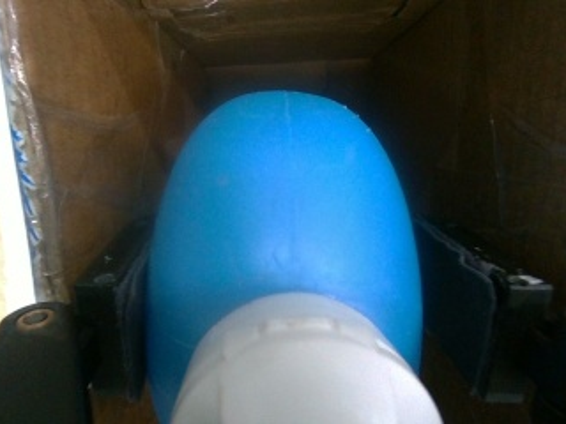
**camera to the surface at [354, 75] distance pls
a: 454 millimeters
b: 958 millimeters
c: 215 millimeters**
c

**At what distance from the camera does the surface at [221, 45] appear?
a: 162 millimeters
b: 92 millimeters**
a

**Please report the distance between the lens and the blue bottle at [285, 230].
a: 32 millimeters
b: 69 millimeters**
b

